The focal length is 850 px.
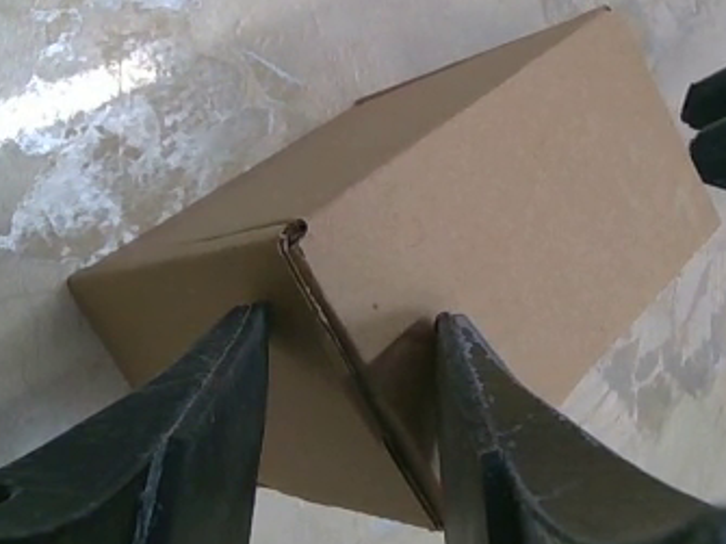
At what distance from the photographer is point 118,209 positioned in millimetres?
222

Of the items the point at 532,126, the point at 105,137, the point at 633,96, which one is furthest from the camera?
the point at 105,137

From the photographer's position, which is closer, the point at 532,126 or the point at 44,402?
the point at 532,126

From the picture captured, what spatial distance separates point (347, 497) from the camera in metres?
0.164

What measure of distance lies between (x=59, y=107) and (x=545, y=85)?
0.402ft

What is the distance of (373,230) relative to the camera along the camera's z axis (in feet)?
0.470

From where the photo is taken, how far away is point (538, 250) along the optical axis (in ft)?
0.542

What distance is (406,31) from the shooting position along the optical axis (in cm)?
28.7

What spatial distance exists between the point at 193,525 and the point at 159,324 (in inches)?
3.99

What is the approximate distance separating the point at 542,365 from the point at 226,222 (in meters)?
0.068

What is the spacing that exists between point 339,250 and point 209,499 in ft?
0.176

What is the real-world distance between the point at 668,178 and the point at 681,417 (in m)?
0.207

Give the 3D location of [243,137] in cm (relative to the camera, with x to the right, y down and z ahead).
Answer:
(-3.5, -3.9, 24.6)

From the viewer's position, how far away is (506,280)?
0.160 m

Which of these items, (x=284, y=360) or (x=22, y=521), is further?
(x=284, y=360)

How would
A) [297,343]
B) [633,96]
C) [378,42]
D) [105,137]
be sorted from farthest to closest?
[378,42] > [105,137] > [633,96] > [297,343]

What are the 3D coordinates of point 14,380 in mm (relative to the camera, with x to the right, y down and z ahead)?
(-82, 25, 205)

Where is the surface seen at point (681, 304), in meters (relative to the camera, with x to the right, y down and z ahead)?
(0.143, 0.014, 0.376)

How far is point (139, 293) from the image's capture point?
18.4cm

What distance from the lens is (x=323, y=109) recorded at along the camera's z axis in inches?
10.41

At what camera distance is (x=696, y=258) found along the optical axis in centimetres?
38.6

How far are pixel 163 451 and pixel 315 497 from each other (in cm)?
9.4
